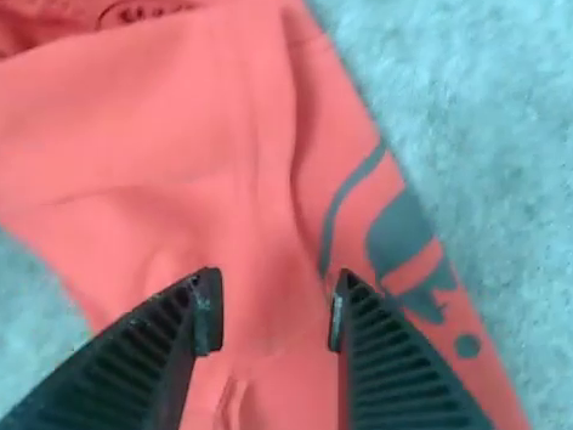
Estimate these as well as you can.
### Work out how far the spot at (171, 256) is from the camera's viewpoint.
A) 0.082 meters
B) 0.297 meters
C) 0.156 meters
C) 0.156 meters

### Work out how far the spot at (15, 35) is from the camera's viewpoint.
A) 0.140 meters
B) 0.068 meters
A) 0.140 meters

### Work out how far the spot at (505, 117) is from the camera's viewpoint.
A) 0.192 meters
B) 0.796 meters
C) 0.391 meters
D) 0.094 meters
A) 0.192 meters

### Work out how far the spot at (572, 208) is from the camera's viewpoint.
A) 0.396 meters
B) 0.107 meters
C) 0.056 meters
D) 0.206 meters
D) 0.206 meters

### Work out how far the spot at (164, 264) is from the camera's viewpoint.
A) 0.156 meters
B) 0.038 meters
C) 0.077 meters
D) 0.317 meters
A) 0.156 meters

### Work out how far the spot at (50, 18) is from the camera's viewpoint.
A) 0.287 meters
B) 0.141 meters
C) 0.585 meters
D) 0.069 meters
B) 0.141 meters

